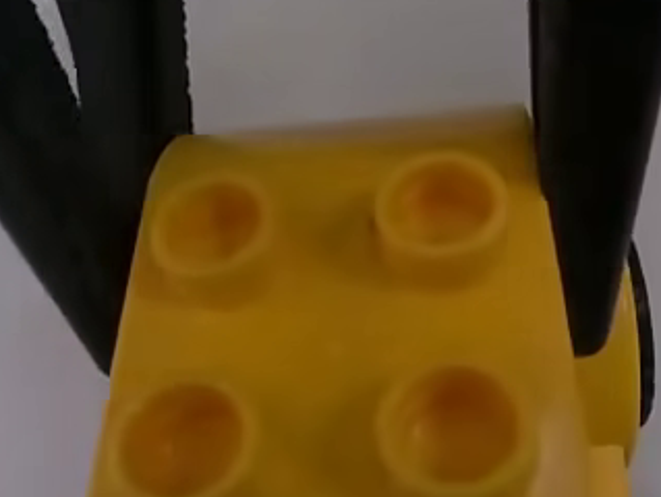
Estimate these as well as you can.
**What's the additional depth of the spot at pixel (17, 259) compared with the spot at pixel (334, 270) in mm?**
78

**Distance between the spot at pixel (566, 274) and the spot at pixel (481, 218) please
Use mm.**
11

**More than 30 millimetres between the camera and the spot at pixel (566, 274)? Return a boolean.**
True

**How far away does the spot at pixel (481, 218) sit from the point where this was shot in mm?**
60

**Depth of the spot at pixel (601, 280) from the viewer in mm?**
67

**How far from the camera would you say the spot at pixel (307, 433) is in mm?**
53

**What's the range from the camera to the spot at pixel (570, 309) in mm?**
69

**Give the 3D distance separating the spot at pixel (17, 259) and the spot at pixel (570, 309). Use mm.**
100

